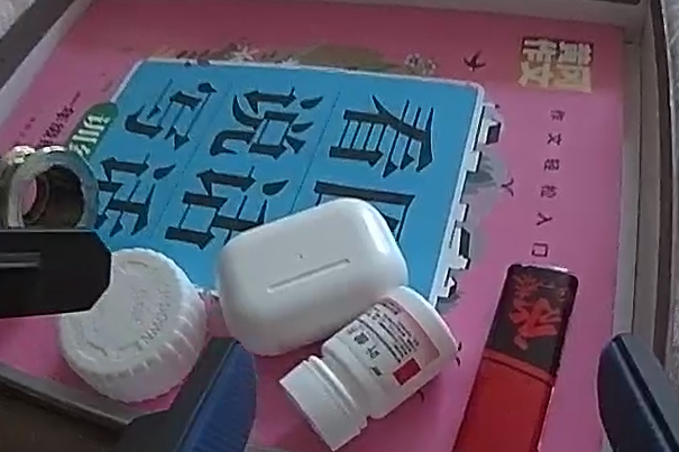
Grasp planning: width of the small white bottle seen at [392, 349], in metres?
0.026 metres

So how far away from us is the small white bottle seen at [392, 349] in this picture, in metres?
0.182 metres

How long is it, the small white bottle seen at [392, 349], in metres?
0.046 metres

